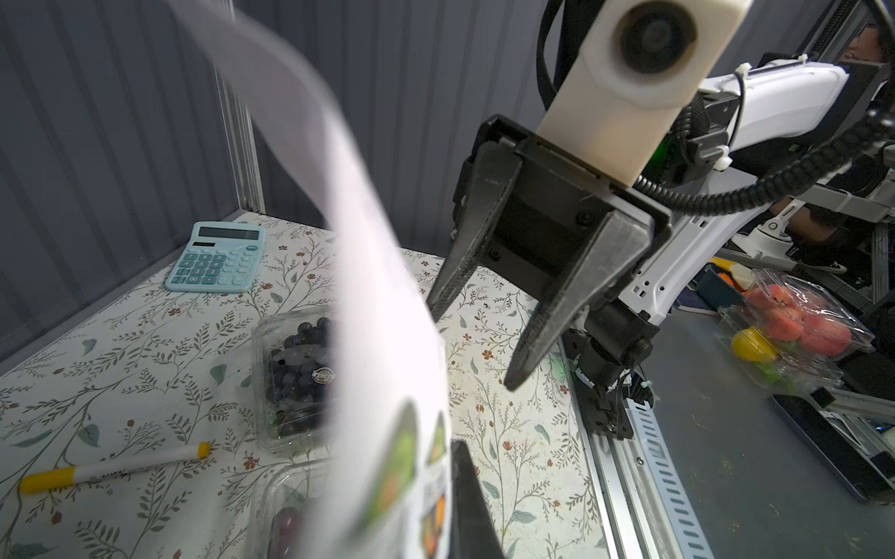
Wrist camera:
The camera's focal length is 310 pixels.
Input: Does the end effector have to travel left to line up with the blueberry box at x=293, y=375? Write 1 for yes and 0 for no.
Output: 1
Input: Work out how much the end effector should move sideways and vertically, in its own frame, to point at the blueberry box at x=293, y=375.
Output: left: 17.7 cm / down: 17.0 cm
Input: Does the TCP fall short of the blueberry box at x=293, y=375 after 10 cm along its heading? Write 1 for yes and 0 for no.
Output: 1
